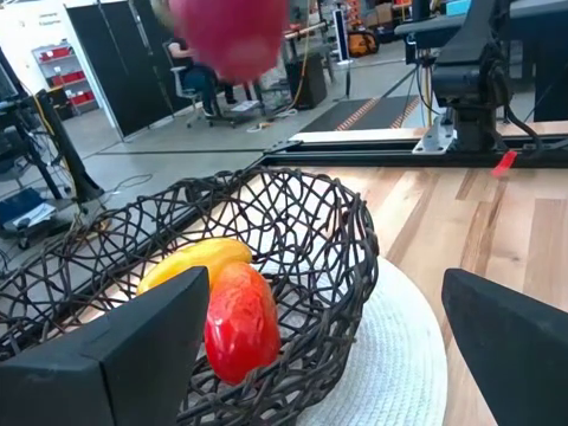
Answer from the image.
Input: Measured from the gripper fingertips, where does the red pepper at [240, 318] sit? Use cm and the camera axes x right, y down, z forward, and give x, y, z.
Output: (-4.4, 4.8, 14.0)
